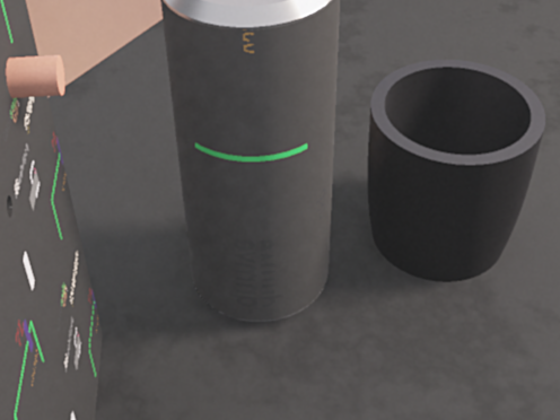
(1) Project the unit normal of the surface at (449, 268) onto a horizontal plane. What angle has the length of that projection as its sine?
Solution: 82°.
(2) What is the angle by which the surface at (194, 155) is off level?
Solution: 90°.
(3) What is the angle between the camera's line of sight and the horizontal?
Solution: 45°.
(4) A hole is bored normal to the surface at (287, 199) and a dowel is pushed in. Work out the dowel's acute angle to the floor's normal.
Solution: 90°.
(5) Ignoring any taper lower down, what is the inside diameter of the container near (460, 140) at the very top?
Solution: 52 mm.
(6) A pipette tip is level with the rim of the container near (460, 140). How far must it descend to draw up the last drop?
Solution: 56 mm.
